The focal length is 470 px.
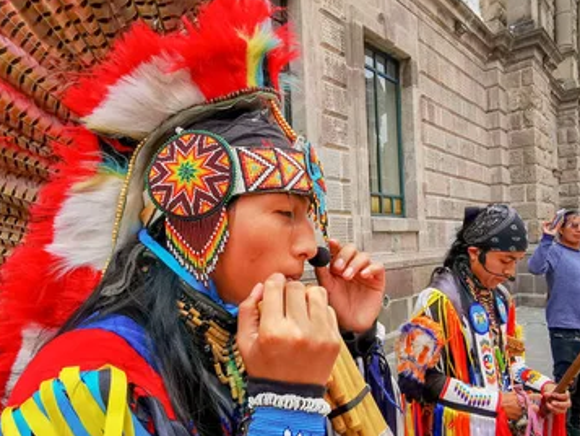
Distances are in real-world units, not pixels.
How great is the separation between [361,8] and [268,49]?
6160 millimetres

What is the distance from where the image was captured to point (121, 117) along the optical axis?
1.02 metres

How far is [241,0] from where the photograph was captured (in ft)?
3.53

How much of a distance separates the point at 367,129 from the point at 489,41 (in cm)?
503

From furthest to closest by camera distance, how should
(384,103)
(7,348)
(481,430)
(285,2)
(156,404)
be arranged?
(384,103) → (285,2) → (481,430) → (7,348) → (156,404)

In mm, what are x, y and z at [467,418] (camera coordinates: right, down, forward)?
(747, 848, 1934)

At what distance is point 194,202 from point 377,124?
6.97 meters

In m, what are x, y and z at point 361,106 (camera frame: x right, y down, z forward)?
(0.97, -1.48, 6.48)

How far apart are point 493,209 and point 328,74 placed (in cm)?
401

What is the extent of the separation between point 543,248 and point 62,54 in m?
4.56

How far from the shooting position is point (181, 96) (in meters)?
1.05

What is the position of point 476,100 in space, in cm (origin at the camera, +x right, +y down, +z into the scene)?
(398, -248, 1022)

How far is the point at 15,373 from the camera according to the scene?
39.9 inches

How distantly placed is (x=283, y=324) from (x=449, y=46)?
372 inches

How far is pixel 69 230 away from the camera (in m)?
1.02

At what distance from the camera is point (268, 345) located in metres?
0.77

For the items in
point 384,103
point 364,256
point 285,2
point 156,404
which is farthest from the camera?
point 384,103

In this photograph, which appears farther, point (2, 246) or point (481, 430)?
point (481, 430)

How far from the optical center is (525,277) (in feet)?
36.1

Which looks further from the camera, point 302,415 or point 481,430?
point 481,430

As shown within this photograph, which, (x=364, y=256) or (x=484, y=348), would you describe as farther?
(x=484, y=348)

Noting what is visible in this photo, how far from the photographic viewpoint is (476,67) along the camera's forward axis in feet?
33.7

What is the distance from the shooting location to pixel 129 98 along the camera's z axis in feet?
3.30
